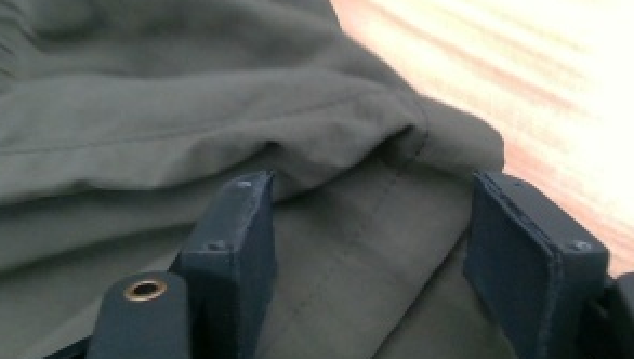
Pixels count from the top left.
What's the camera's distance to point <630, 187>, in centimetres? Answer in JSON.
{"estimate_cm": 12.5}
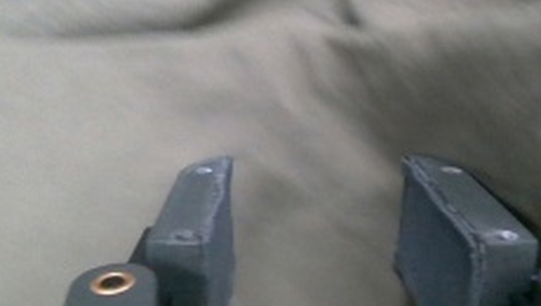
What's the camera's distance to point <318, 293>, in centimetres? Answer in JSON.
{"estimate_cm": 9.8}
